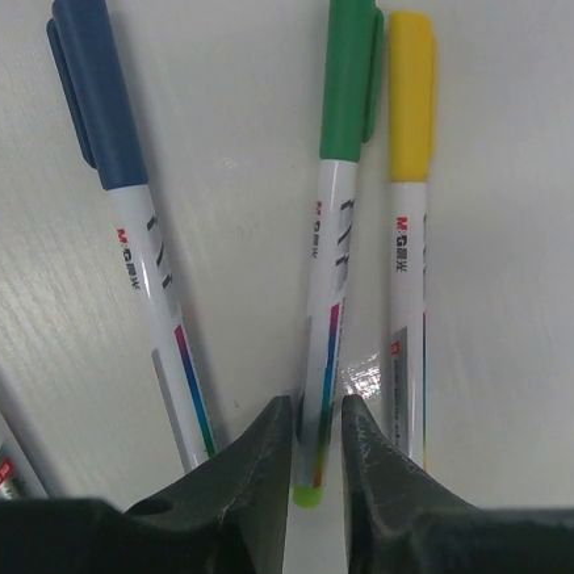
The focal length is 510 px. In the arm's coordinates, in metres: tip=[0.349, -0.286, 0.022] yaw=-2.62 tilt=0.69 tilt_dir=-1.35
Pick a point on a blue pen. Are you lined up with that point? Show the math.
Blue pen: pixel (80, 33)
Spot straight below the gripper: (317, 405)
Gap right in the picture ≈ -0.053 m
Gap up in the picture ≈ 0.092 m
Picture right, in the arm's axes = (cos(yaw), sin(yaw)) = (cos(-2.62), sin(-2.62)) = (-0.867, -0.498)
Picture up, in the arm's axes = (-sin(yaw), cos(yaw)) = (0.498, -0.867)
Move = gap right * picture right + gap up * picture up = -0.053 * (-0.867, -0.498) + 0.092 * (0.498, -0.867) = (0.092, -0.053) m
Goal = tip + move = (0.349, -0.286) + (0.092, -0.053) = (0.441, -0.339) m
Length of the move = sqrt(0.092^2 + (-0.053)^2) = 0.106 m
Lined up (within 0.02 m)? 0.106 >= 0.02, so no
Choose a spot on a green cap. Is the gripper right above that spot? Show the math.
Green cap: pixel (355, 32)
Spot straight below the gripper: (317, 405)
Gap right in the picture ≈ 0.008 m
Gap up in the picture ≈ 0.098 m
Picture right, in the arm's axes = (cos(yaw), sin(yaw)) = (cos(-2.62), sin(-2.62)) = (-0.867, -0.498)
Picture up, in the arm's axes = (-sin(yaw), cos(yaw)) = (0.498, -0.867)
Move = gap right * picture right + gap up * picture up = 0.008 * (-0.867, -0.498) + 0.098 * (0.498, -0.867) = (0.042, -0.089) m
Goal = tip + move = (0.349, -0.286) + (0.042, -0.089) = (0.391, -0.375) m
Length of the move = sqrt(0.042^2 + (-0.089)^2) = 0.098 m
Lined up (within 0.02 m)? 0.098 >= 0.02, so no
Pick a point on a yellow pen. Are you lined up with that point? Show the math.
Yellow pen: pixel (410, 29)
Spot straight below the gripper: (317, 405)
Gap right in the picture ≈ 0.023 m
Gap up in the picture ≈ 0.100 m
Picture right, in the arm's axes = (cos(yaw), sin(yaw)) = (cos(-2.62), sin(-2.62)) = (-0.867, -0.498)
Picture up, in the arm's axes = (-sin(yaw), cos(yaw)) = (0.498, -0.867)
Move = gap right * picture right + gap up * picture up = 0.023 * (-0.867, -0.498) + 0.100 * (0.498, -0.867) = (0.030, -0.098) m
Goal = tip + move = (0.349, -0.286) + (0.030, -0.098) = (0.379, -0.384) m
Length of the move = sqrt(0.030^2 + (-0.098)^2) = 0.102 m
Lined up (within 0.02 m)? 0.102 >= 0.02, so no
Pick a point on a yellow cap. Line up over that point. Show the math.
Yellow cap: pixel (413, 82)
Spot straight below the gripper: (317, 405)
Gap right in the picture ≈ 0.024 m
Gap up in the picture ≈ 0.088 m
Picture right, in the arm's axes = (cos(yaw), sin(yaw)) = (cos(-2.62), sin(-2.62)) = (-0.867, -0.498)
Picture up, in the arm's axes = (-sin(yaw), cos(yaw)) = (0.498, -0.867)
Move = gap right * picture right + gap up * picture up = 0.024 * (-0.867, -0.498) + 0.088 * (0.498, -0.867) = (0.023, -0.088) m
Goal = tip + move = (0.349, -0.286) + (0.023, -0.088) = (0.372, -0.374) m
Length of the move = sqrt(0.023^2 + (-0.088)^2) = 0.091 m
Lined up before moving (within 0.02 m)? 0.091 >= 0.02, so no
